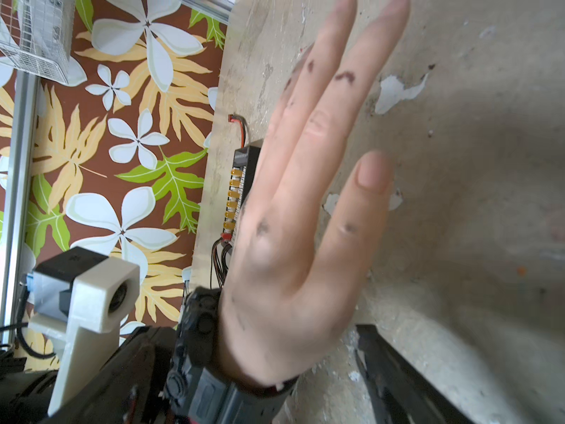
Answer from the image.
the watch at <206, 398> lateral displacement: Left: 0.023 meters.
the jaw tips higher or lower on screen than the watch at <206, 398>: Higher.
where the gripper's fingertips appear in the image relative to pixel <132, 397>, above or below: Above.
